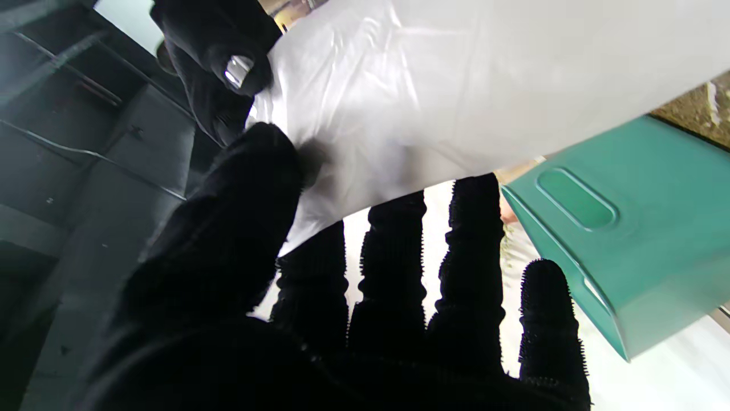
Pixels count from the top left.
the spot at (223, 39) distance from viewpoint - 138 mm.
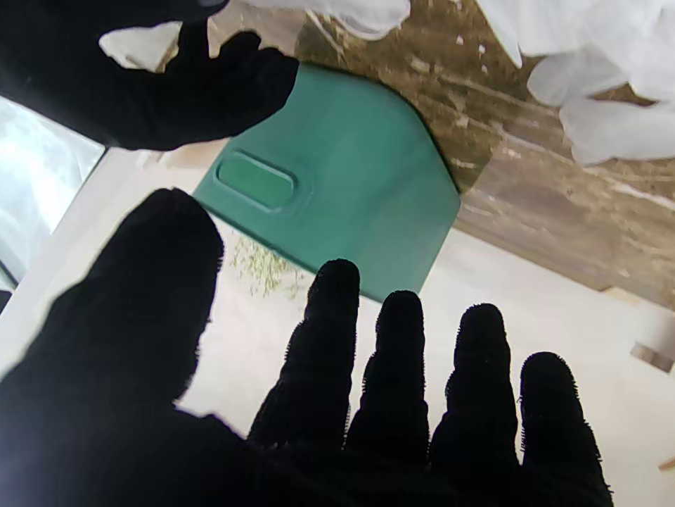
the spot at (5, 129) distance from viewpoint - 2110 mm.
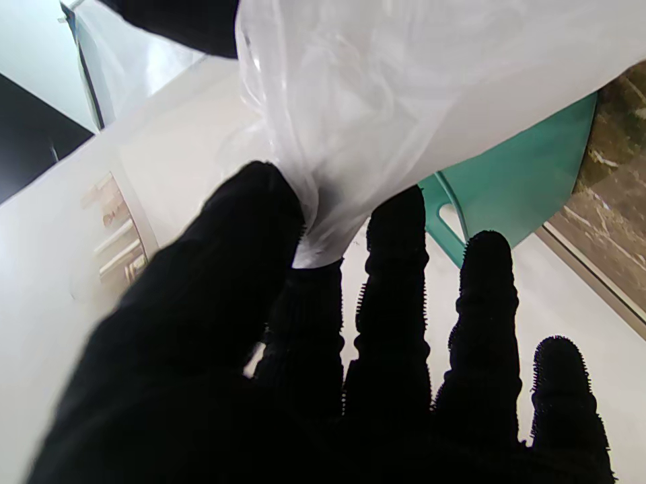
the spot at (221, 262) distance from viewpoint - 72 mm.
